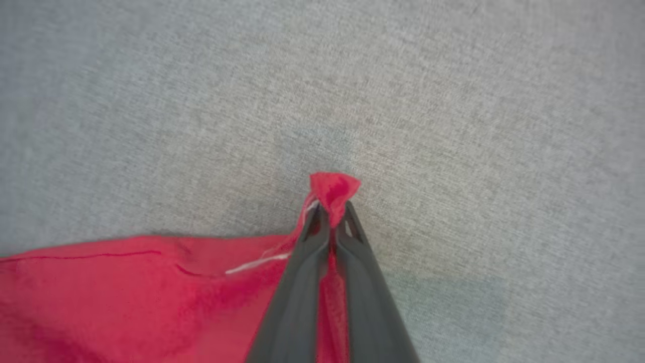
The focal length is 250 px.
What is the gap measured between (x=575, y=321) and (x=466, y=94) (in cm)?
12.4

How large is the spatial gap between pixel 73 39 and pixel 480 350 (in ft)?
0.818

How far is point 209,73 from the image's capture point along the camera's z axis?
0.113 meters

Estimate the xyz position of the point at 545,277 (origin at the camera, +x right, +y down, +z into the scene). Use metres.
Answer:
(0.107, 0.046, 0.114)

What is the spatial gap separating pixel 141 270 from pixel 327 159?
10.1 cm

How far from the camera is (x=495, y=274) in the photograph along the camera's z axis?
4.50 inches

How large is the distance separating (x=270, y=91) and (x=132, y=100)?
0.066 m

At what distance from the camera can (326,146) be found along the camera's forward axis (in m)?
0.113

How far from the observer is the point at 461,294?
0.376 ft

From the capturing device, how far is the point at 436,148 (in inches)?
4.46

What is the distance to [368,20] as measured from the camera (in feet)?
0.374

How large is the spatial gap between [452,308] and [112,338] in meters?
0.163

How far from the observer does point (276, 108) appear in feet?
0.371

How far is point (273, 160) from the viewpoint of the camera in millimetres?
113

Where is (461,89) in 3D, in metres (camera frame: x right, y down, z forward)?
(0.065, -0.042, 0.114)

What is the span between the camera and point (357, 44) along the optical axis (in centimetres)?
11.4

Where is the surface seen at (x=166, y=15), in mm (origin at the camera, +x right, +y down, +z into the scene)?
(-74, -78, 113)

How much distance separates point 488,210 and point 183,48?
160 mm
